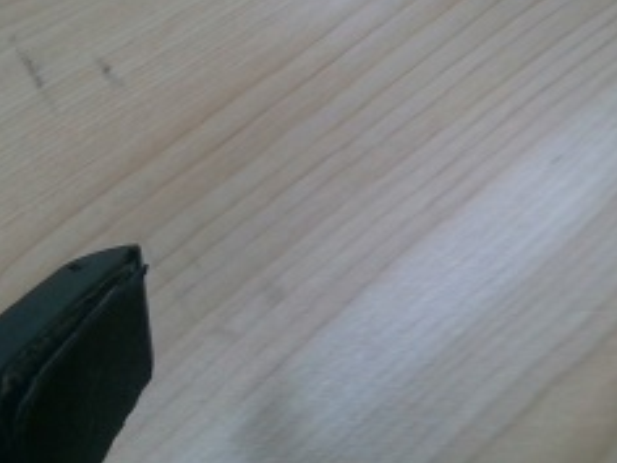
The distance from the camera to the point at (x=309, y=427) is 137 millimetres.
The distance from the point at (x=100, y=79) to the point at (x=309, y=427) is 134 millimetres.
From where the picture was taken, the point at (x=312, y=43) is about 188 millimetres away.
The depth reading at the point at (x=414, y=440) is 132 millimetres.
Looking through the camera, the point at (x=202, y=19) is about 200 millimetres away.
